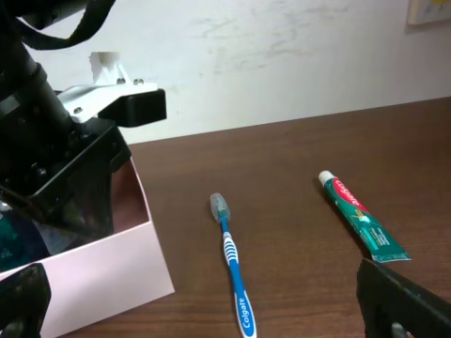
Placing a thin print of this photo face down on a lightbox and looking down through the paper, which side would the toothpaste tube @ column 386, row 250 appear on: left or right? Left
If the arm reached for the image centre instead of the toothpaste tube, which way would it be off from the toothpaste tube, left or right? Left
